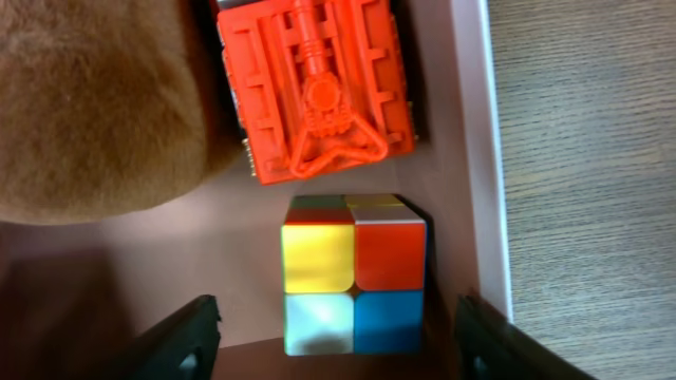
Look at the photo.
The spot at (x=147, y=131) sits 9.2 cm from the camera.
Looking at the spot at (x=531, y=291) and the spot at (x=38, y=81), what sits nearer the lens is the spot at (x=38, y=81).
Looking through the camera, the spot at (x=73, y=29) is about 7.7 cm away.
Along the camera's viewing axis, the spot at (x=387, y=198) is 15.1 cm out.
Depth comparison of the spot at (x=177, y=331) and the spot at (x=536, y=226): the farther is the spot at (x=536, y=226).
